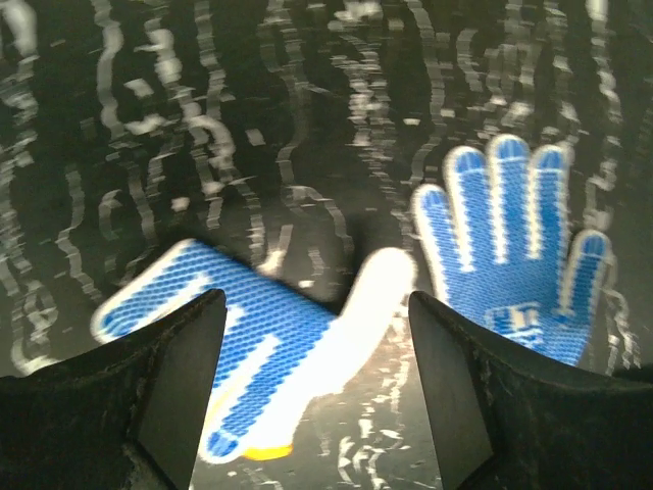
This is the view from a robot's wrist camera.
When pixel 644,187 and pixel 285,153 are compared by camera distance, the farther is pixel 644,187.
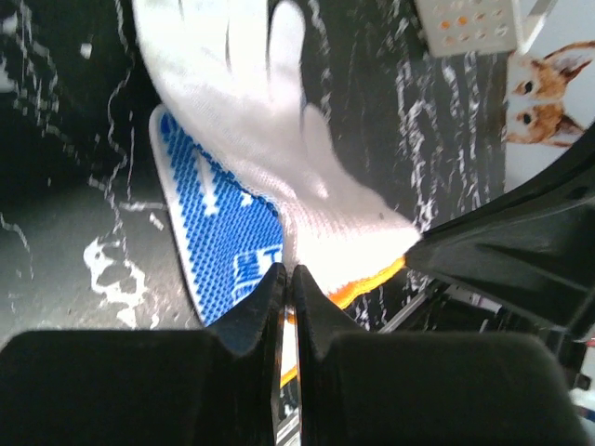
When pixel 345,292 and pixel 396,88 are compared by camera distance, the farther is pixel 396,88.
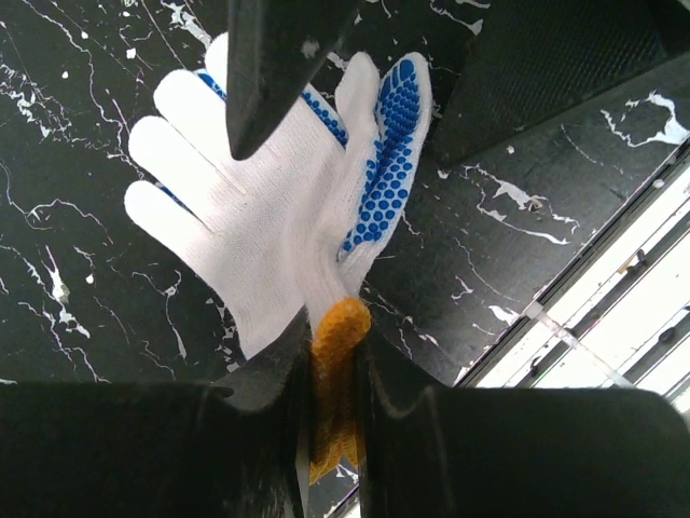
When pixel 543,403 and pixel 549,196 are compared by camera distance, the farther is pixel 549,196.
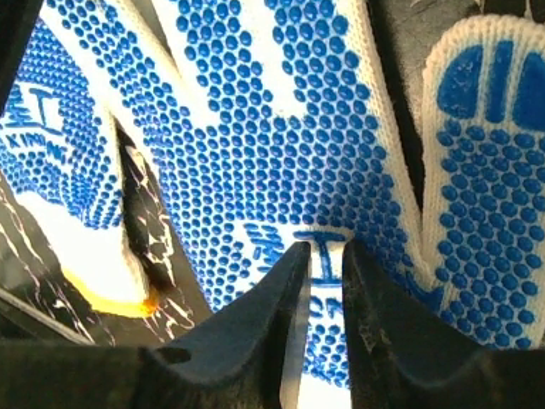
When pixel 92,108 and pixel 30,327 are compared by camera distance, the farther is pixel 30,327.
